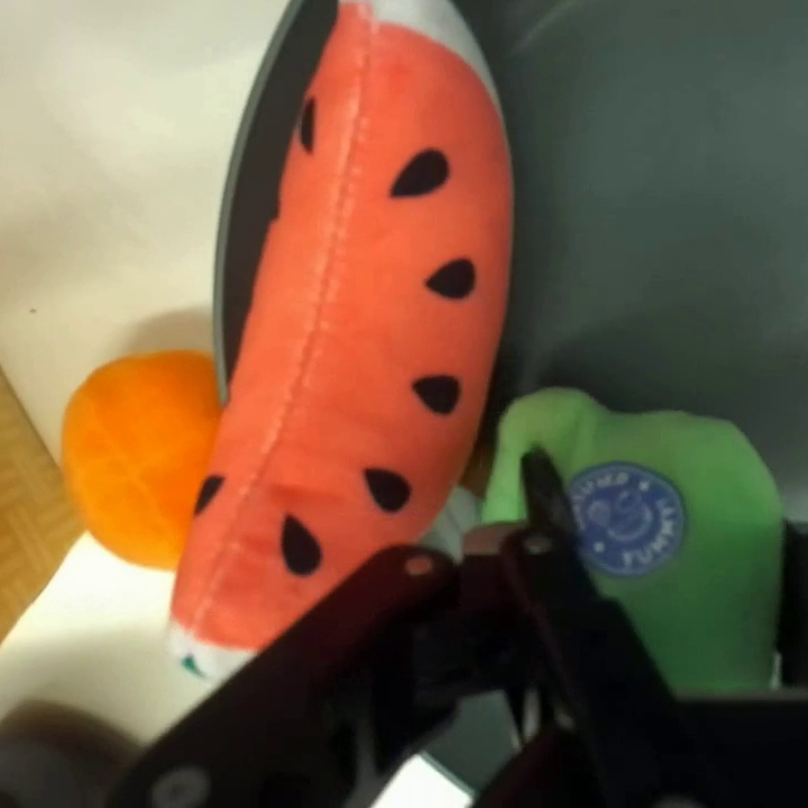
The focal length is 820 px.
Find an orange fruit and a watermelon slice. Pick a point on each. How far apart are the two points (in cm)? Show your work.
Orange fruit: pixel (139, 461), depth ~ 19.1 cm
Watermelon slice: pixel (375, 302), depth ~ 15.3 cm
Offset across the image ~ 6.7 cm
Depth offset = 19.1 - 15.3 = 3.8 cm
Distance = sqrt(offset across the image**2 + depth offset**2) = sqrt(6.7**2 + 3.8**2) = 7.7 cm
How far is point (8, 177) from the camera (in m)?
0.221
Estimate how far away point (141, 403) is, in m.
0.193
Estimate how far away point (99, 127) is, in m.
0.210
